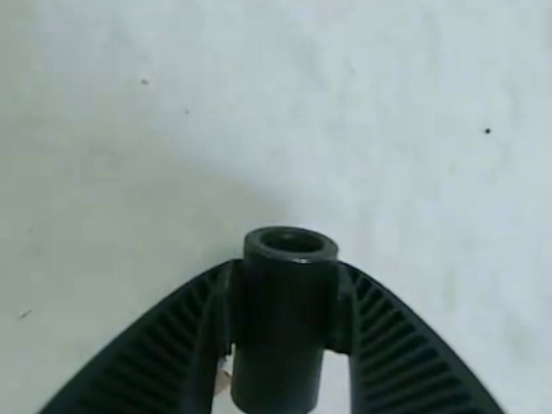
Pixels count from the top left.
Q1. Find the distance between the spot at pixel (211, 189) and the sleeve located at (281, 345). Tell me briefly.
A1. Close to 4 cm.

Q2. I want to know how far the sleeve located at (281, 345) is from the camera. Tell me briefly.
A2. Depth: 12 cm.

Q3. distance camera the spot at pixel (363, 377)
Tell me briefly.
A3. 9 cm or so.

